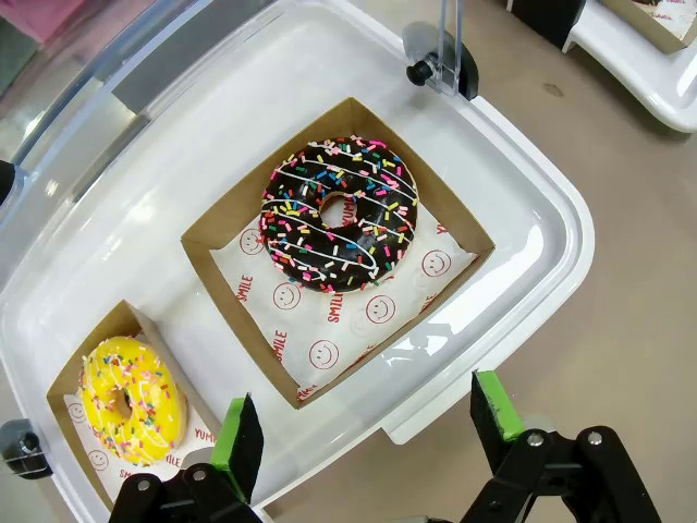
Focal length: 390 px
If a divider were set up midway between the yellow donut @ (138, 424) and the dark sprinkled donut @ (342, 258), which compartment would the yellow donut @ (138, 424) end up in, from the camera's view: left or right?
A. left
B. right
A
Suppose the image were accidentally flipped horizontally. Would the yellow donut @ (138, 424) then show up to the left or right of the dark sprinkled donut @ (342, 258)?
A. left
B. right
B
